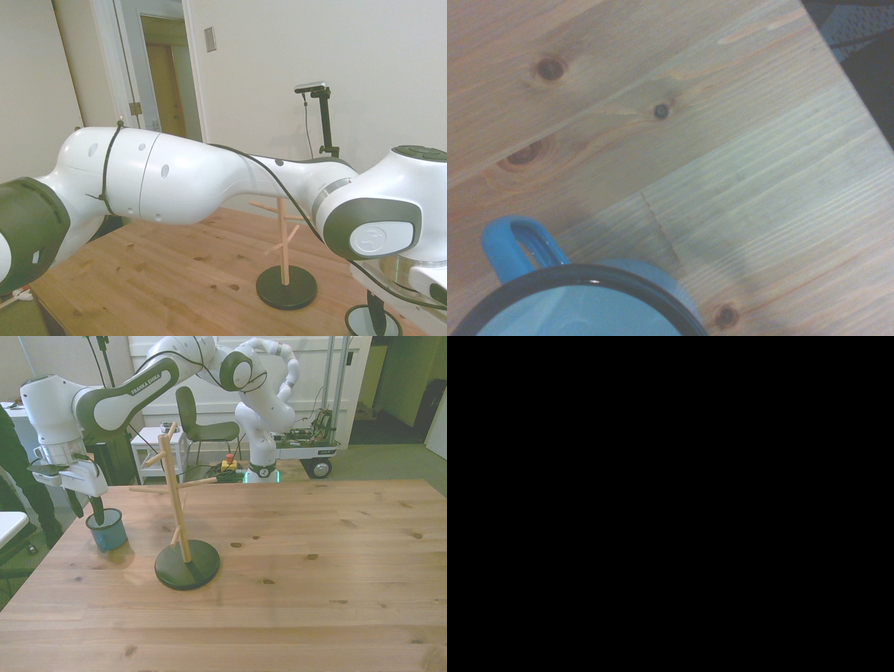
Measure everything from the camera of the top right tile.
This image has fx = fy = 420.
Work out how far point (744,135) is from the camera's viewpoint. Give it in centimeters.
approximately 20.7 cm

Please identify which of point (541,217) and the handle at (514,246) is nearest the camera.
the handle at (514,246)

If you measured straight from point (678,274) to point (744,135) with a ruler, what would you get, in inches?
approximately 2.9 in

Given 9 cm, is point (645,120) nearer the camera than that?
no

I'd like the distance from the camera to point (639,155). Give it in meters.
approximately 0.208 m

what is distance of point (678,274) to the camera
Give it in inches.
approximately 7.9 in

